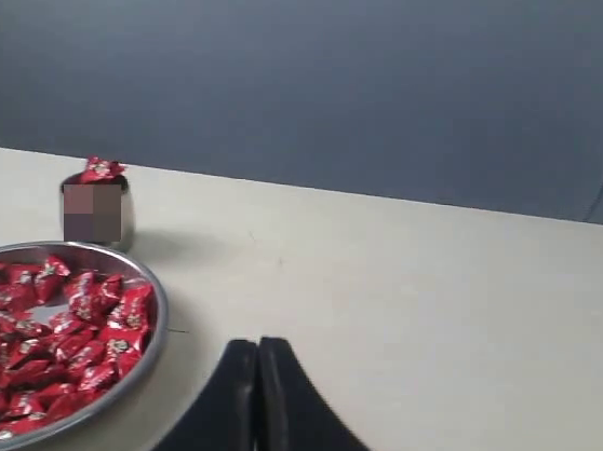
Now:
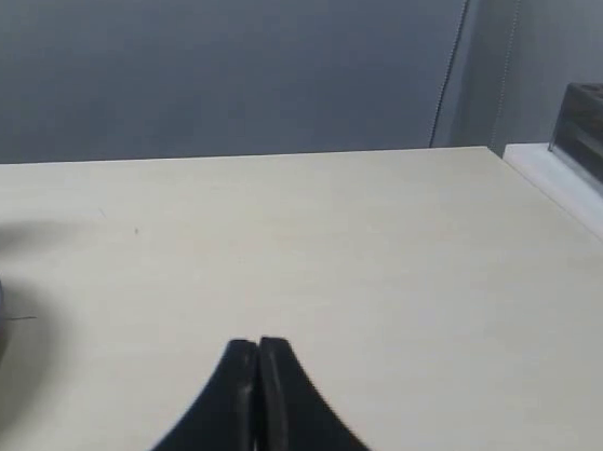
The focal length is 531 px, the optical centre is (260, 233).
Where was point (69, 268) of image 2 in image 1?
[220, 289]
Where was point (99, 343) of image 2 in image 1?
hidden
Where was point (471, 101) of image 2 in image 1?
out of view
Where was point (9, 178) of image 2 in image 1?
[177, 186]
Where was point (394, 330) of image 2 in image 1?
[527, 433]
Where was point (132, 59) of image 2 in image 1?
[300, 81]
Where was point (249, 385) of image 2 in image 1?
on the gripper
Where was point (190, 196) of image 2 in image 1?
[335, 235]
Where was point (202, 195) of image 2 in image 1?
[347, 236]
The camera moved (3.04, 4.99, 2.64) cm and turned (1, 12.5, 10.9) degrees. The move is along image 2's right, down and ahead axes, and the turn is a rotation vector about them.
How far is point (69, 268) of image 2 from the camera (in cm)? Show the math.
Match in image 1: (220, 289)
Lens distortion: small
Without the rotation = (220, 289) rotated by (-1, -12.5, -10.9) degrees = (113, 319)
Shift in y = 319 - 268 = 51 px
Pixels from centre = 319 - 233 = 86 px
Depth = (focal length * move down - pixels from centre * move ahead) / shift = (531 * 4.99 - 86 * 2.64) / 51 = (2649.69 - 227.04) / 51 = 2422.65 / 51 = 47.5 cm
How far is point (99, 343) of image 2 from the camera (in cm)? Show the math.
Match in image 1: hidden, so can't triangulate
Depth by eye: about 39.4 cm
